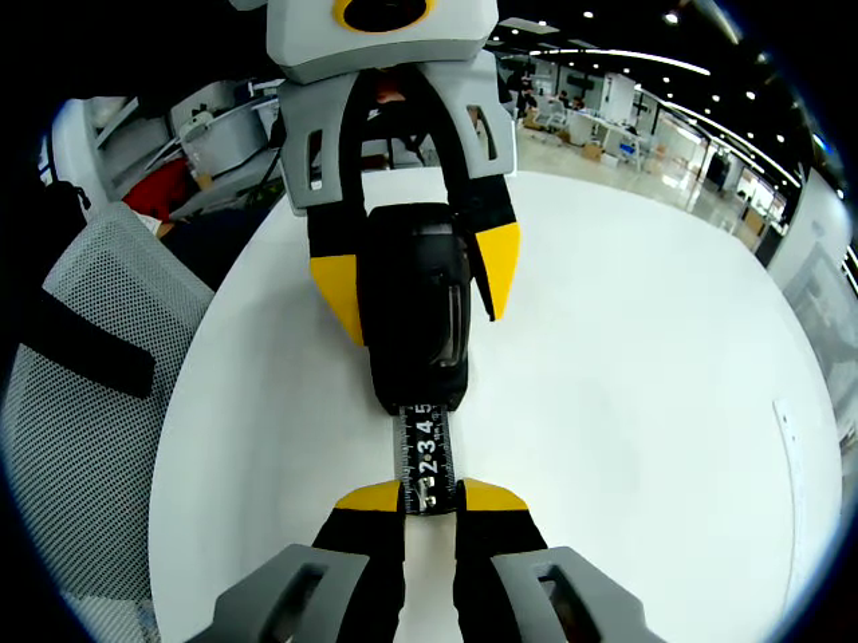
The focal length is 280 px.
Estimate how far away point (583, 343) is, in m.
0.18
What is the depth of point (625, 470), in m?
0.12
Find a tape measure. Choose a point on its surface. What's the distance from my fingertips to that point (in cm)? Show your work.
Where the fingertips would meet: at (441, 470), depth ~ 12.5 cm
Tape measure: at (426, 476), depth ~ 11.7 cm
Forward = object depth - fingertip depth = 11.7 - 12.5 = -0.8 cm
Right of the fingertips ~ -0.7 cm
Down from the fingertips ~ -0.1 cm
Straight-line distance = sqrt(forward**2 + right**2 + down**2) = sqrt((-0.8)**2 + (-0.7)**2 + (-0.1)**2) = 1.1 cm
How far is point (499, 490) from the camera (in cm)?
9.2
